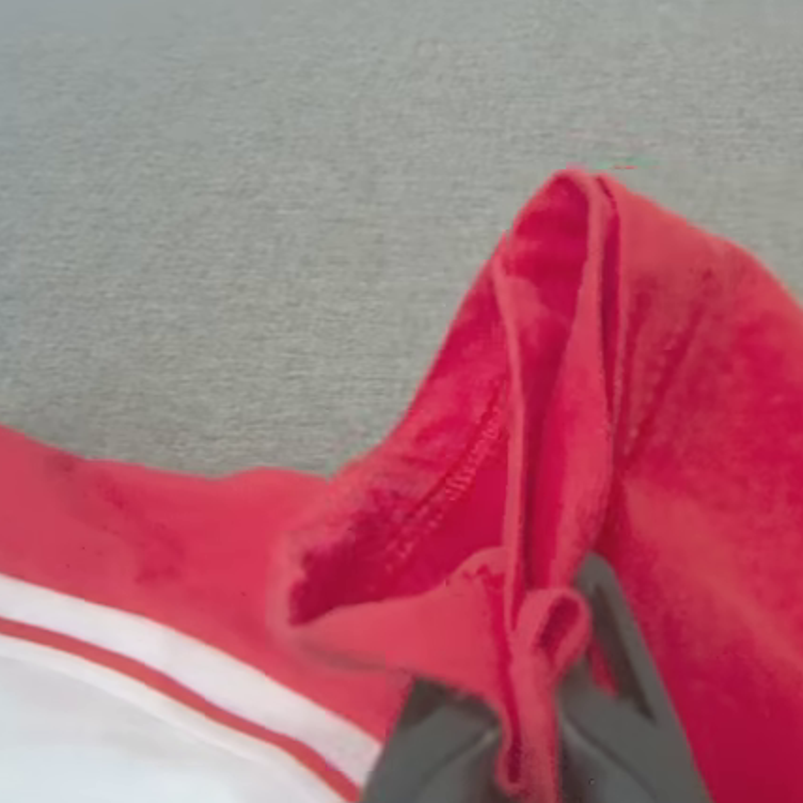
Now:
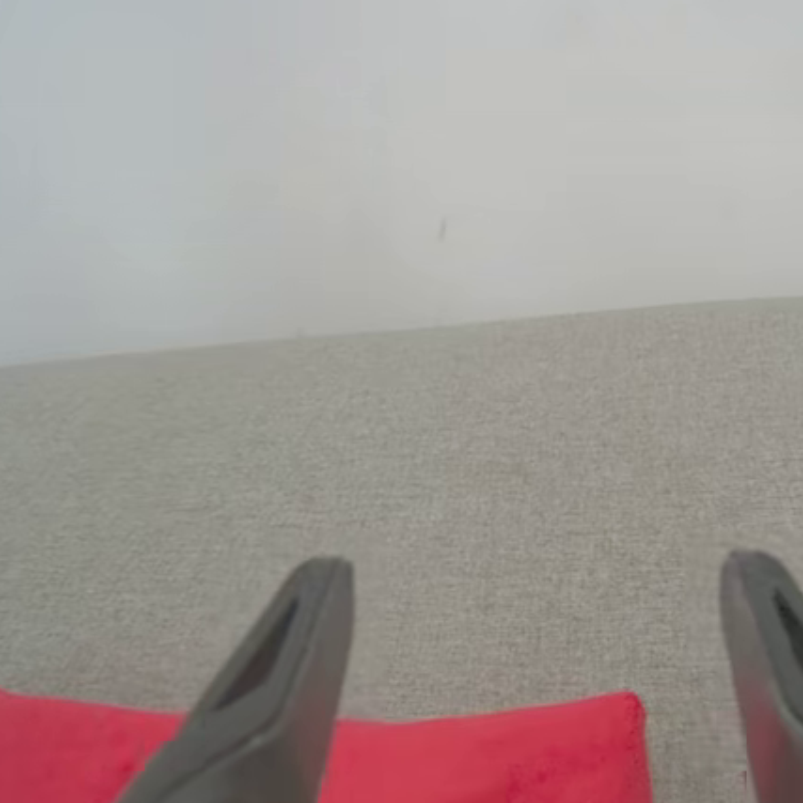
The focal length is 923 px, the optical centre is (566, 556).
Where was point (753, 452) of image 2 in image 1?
out of view
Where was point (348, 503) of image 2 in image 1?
[420, 192]
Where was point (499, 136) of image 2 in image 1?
out of view
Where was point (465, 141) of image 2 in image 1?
out of view
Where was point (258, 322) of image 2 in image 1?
out of view
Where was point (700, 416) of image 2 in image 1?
out of view
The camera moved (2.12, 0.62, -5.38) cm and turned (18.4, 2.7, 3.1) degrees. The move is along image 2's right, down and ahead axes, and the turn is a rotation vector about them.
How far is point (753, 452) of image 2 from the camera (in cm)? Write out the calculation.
In image 1: out of view, so can't triangulate
Depth: about 33.3 cm
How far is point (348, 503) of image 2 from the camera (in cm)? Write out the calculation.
In image 1: (420, 192)
Lens distortion: small
Without the rotation = (420, 192) rotated by (-18.4, -2.7, -3.1) degrees = (376, 513)
Parallax in x = 376 - 348 = 28 px
Pixels from centre = 376 - 566 = -190 px
Depth = (focal length * move right - pixels from centre * move ahead) / parallax = (923 * 2.12 - (-190) * (-5.38)) / 28 = (1956.76 - 1022.2) / 28 = 934.56 / 28 = 33.4 cm
